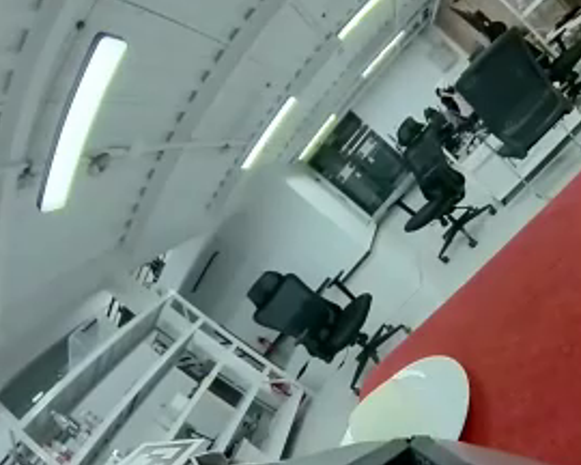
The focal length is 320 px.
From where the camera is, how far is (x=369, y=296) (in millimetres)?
2290

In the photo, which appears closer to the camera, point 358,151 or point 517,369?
point 517,369

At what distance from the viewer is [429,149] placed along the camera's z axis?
2552mm

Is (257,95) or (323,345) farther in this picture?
(257,95)

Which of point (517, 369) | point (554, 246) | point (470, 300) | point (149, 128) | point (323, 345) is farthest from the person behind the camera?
point (149, 128)

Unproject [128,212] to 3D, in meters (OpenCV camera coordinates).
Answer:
(-1.887, -0.261, 3.969)

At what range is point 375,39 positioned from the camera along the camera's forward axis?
495.3 cm

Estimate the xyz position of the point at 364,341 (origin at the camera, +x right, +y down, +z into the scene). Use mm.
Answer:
(525, 816, 2333)

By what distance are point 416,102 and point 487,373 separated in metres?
5.41

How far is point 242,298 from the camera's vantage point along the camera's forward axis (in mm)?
5649

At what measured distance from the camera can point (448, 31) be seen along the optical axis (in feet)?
14.76

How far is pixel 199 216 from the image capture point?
554.3 centimetres

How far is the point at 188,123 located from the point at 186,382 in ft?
13.50

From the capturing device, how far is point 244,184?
542.3 centimetres

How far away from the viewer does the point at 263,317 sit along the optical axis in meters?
2.52

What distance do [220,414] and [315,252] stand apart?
3.15m

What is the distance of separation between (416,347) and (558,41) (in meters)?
3.67

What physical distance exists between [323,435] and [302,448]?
0.40 meters

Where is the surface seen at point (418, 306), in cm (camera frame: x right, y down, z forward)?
(98.9, 58.5, 240.0)

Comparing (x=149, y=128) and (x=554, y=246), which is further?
(x=149, y=128)

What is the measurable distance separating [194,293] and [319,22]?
4575mm

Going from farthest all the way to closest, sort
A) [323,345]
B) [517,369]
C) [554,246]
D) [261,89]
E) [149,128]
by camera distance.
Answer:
[261,89] → [149,128] → [323,345] → [554,246] → [517,369]

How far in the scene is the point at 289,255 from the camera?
5240mm
